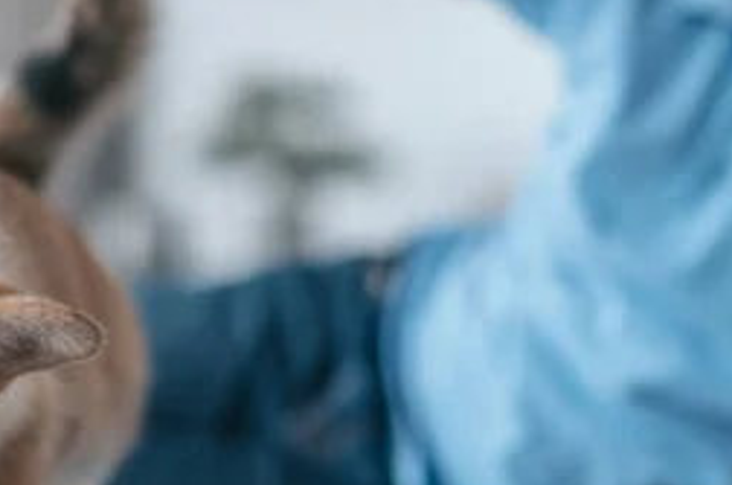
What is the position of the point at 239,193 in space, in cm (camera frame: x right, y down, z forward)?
(-24, -10, 332)

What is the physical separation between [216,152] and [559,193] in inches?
67.9

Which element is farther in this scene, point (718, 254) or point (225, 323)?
point (225, 323)

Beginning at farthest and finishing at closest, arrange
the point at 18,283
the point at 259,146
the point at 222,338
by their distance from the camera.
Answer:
the point at 259,146
the point at 222,338
the point at 18,283

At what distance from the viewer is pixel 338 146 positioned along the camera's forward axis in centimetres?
313

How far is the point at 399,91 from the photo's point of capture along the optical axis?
10.6 feet

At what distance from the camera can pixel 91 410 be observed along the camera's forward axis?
3.21 ft

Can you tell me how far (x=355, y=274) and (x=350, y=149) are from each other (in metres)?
1.45

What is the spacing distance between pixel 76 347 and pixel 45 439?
0.17m

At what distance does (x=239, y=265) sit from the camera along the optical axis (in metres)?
3.27

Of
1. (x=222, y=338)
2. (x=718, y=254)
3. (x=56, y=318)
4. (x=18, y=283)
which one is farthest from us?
(x=222, y=338)

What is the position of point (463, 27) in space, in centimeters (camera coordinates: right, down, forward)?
(17, -38, 310)

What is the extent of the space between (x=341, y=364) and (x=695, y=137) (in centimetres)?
40

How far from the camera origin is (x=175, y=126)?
357 centimetres

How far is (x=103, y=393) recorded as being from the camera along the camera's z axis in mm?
996

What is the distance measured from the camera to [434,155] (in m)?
3.17

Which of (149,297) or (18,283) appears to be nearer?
(18,283)

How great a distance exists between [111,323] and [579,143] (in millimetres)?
504

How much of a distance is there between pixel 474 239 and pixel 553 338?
0.83 feet

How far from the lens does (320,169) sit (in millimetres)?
3030

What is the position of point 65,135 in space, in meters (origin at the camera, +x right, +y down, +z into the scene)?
(-0.19, -0.07, 1.07)

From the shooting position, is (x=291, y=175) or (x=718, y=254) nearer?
(x=718, y=254)

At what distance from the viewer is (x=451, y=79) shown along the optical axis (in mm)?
3129
